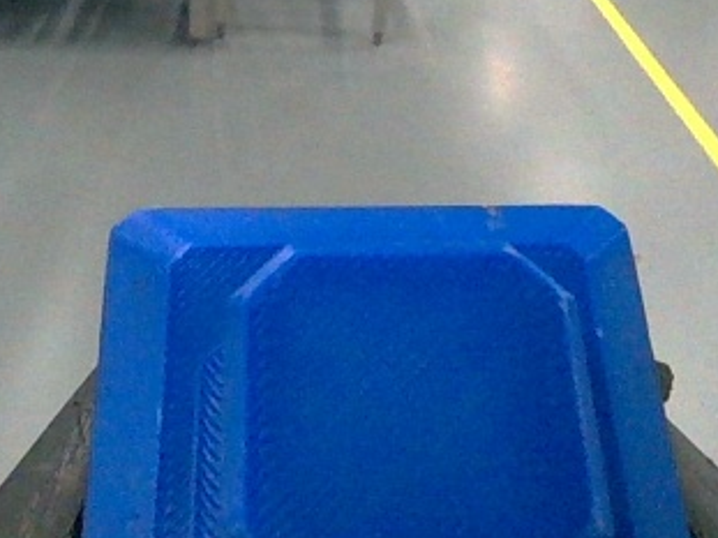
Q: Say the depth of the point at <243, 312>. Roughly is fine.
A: 7 centimeters
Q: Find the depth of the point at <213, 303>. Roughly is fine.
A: 7 centimeters
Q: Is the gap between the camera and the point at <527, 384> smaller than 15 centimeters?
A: yes
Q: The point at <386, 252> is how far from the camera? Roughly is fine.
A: 7 centimeters
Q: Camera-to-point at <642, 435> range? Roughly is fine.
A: 7 centimeters
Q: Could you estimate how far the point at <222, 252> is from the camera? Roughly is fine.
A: 7 centimeters
